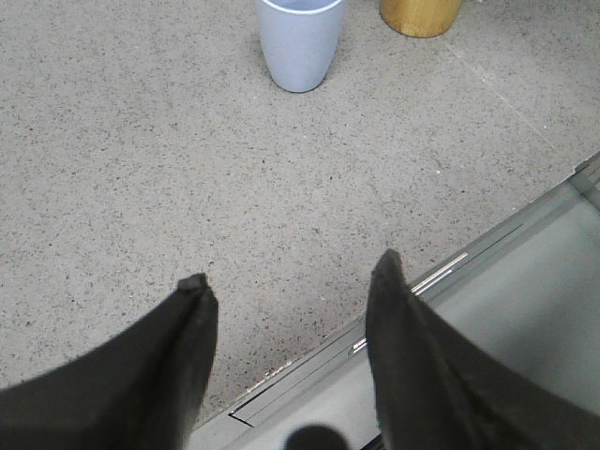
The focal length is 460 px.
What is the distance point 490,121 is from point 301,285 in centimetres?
24.3

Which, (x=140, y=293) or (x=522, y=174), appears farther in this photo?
(x=522, y=174)

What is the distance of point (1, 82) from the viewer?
1.461 ft

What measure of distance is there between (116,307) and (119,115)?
0.599ft

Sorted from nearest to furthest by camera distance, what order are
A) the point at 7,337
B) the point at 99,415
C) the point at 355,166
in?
the point at 99,415 → the point at 7,337 → the point at 355,166

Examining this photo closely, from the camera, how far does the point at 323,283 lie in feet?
1.186

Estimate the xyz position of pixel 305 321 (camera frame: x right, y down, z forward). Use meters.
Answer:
(0.003, 0.088, 0.348)

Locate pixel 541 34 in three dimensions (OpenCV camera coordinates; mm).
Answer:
(257, -182, 495)

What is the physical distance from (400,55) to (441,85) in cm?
5.3

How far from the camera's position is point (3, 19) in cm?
48.5

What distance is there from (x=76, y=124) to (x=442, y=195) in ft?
1.106

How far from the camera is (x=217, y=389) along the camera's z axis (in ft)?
1.060

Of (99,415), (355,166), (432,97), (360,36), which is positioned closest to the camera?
(99,415)

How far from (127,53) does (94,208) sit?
17.5 centimetres

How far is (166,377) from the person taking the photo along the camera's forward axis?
83mm

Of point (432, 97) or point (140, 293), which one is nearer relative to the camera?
point (140, 293)

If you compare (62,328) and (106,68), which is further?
(106,68)

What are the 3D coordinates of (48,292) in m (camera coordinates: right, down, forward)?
(-0.192, 0.067, 0.353)

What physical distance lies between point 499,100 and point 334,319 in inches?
10.72

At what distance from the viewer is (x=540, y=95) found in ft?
1.495

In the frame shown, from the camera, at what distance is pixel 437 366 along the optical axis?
8.1cm

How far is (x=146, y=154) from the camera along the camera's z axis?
16.24 inches

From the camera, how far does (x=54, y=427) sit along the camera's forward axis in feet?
0.188
